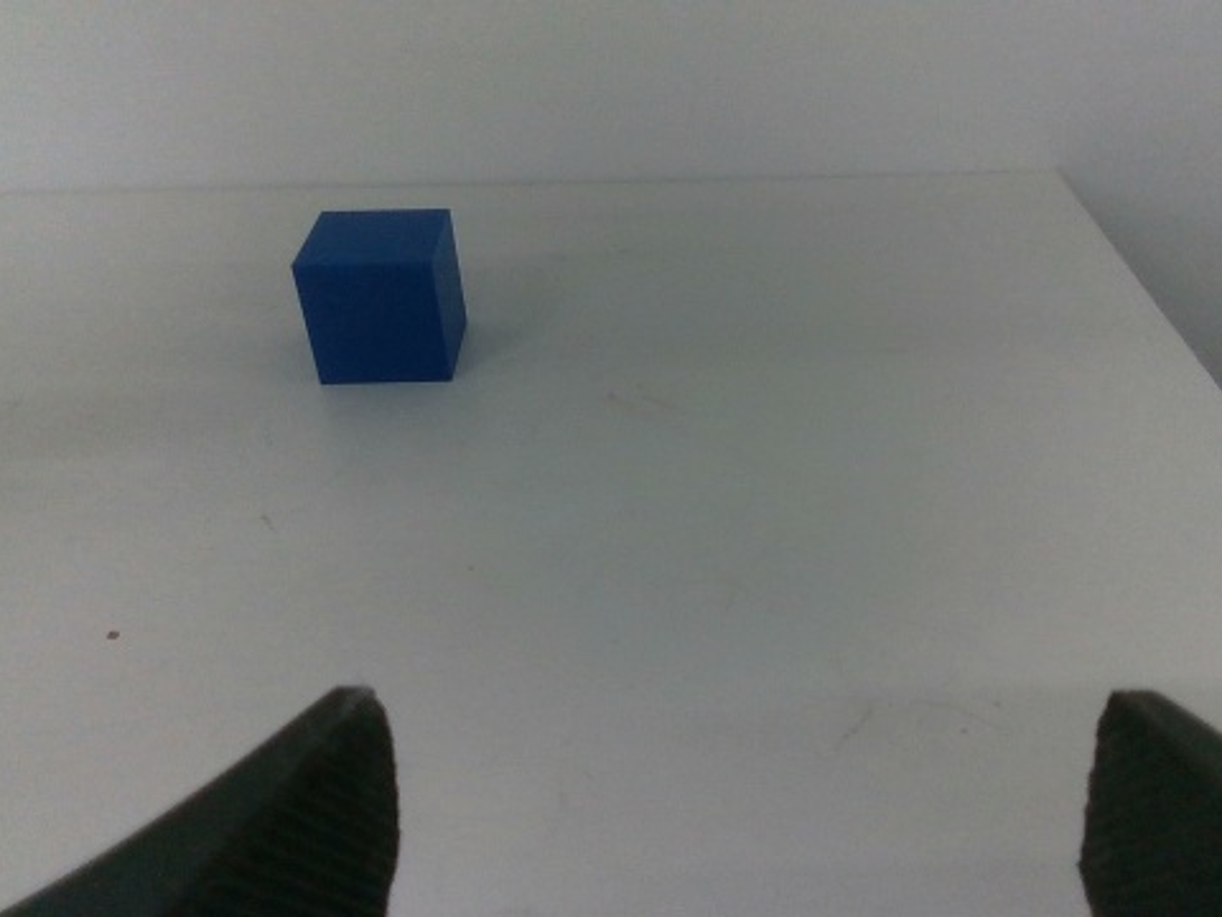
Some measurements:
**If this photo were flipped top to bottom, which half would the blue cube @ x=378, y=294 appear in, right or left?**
Left.

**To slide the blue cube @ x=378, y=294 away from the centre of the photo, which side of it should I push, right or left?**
Right.

